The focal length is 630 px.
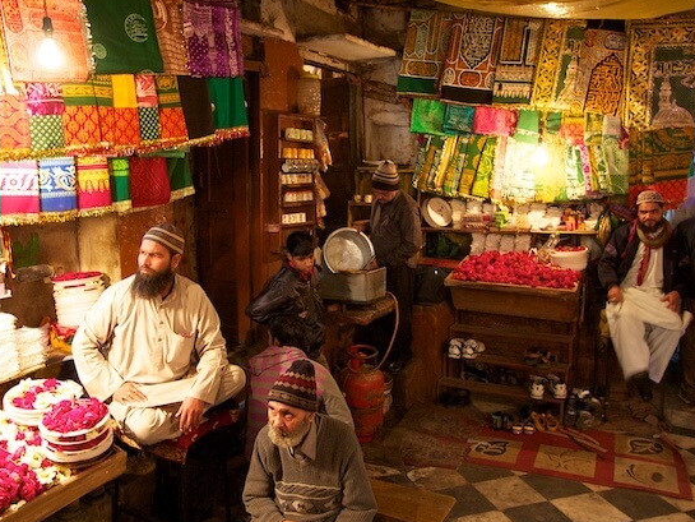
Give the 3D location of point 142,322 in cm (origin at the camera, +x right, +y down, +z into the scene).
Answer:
(-124, 37, 372)

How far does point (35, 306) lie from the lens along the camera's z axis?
14.3 ft

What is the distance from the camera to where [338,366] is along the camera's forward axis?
6143 mm

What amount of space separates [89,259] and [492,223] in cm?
547

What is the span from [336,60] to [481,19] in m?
1.89

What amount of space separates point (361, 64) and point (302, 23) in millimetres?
1922

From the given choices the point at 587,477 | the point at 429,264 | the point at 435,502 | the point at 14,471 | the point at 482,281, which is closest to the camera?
the point at 14,471

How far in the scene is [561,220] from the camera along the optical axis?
828 cm

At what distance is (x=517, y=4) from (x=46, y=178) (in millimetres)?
4728

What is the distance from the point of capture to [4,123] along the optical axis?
11.5 ft

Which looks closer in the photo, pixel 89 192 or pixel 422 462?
pixel 89 192

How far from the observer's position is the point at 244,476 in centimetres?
441

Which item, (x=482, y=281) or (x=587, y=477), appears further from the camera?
(x=482, y=281)

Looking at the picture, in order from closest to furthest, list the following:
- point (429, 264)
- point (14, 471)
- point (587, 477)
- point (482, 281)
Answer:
point (14, 471), point (587, 477), point (482, 281), point (429, 264)

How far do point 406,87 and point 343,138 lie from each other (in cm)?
108

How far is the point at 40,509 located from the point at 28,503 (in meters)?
0.09

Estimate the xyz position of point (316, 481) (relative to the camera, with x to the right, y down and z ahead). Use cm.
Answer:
(-16, 112, 317)

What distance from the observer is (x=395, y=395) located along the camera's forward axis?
6685mm

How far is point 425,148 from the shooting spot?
27.9ft

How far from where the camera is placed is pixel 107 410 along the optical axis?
11.1 feet

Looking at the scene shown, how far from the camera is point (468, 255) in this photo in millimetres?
8155

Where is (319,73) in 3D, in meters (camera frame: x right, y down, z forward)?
(-0.38, -2.52, 8.49)
